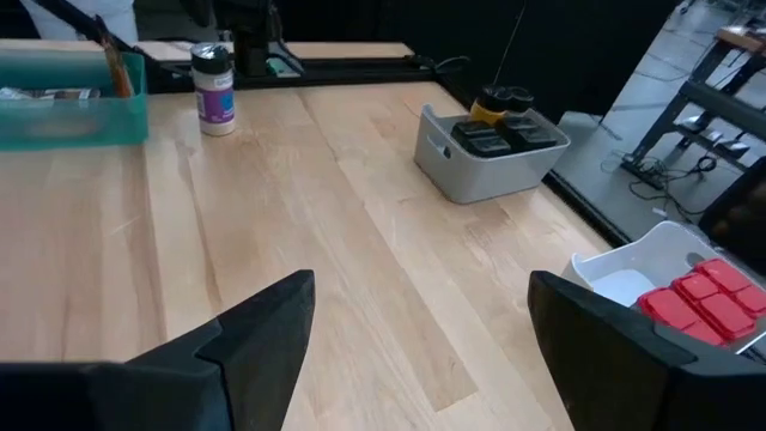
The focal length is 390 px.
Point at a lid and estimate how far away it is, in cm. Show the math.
Location: (211, 64)
Edges: (192, 58), (228, 58)
Apparent span = 228 - 192 = 36 px
True span ~ 4.2 cm
Distance = focal length * true span / apparent span = 390 * 4.2 / 36 = 45.5 cm
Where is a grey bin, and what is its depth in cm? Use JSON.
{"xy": [472, 178], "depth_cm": 49.9}
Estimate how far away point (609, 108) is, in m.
2.940
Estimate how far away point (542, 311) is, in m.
0.097
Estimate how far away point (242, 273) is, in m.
0.389
